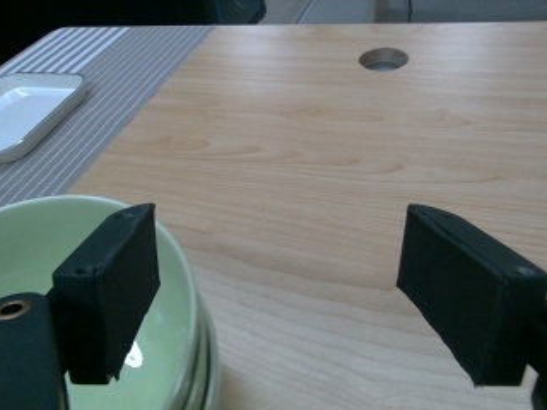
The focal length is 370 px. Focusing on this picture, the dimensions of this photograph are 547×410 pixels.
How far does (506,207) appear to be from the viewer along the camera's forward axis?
254 millimetres

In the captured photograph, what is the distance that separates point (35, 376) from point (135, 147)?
0.326 meters

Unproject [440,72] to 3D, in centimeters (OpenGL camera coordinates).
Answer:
(16.0, 12.8, -36.8)

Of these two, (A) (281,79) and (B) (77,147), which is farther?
(A) (281,79)

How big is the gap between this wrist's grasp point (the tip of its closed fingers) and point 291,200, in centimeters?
16.8

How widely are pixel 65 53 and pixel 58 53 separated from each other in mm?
13

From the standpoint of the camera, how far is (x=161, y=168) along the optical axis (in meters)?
0.323

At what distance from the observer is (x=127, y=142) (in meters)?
0.356

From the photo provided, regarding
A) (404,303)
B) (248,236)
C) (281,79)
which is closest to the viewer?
(404,303)

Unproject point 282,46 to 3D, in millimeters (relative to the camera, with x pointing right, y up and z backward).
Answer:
(10, 189, -446)

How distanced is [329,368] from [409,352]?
43mm

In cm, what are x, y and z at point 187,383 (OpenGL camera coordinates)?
(-2.7, -5.5, -11.3)

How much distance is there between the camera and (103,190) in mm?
314

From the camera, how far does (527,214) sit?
24.9 cm

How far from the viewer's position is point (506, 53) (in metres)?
0.375

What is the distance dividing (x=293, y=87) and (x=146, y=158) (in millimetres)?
164

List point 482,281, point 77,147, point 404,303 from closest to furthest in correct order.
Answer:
point 482,281 → point 404,303 → point 77,147

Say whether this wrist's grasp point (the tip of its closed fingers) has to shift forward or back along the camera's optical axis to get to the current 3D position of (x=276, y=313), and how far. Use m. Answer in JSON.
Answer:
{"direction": "forward", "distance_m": 0.111}

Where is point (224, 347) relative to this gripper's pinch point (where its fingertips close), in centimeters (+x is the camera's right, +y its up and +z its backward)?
(-2.9, -7.6, -9.9)

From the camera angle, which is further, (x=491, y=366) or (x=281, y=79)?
(x=281, y=79)

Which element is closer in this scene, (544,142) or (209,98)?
(544,142)

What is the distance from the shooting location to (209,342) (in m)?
0.136

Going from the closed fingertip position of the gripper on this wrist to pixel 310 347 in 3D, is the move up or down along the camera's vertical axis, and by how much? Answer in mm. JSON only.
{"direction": "down", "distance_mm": 73}

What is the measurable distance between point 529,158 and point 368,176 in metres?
0.114

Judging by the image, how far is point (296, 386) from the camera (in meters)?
0.196

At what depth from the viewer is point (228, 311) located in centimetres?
22.6

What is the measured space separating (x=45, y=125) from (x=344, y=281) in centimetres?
34.0
